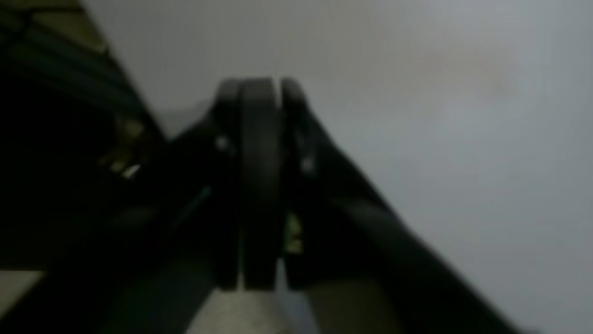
- How far off is the spot at [515, 200] from whoever took this picture? Round it.
- 0.14 m
- How far off is the spot at [366, 98] from whoever took this picture? Round it.
- 0.15 m
- How far off is the spot at [560, 247] from whoever took this picture? Round it.
- 0.13 m
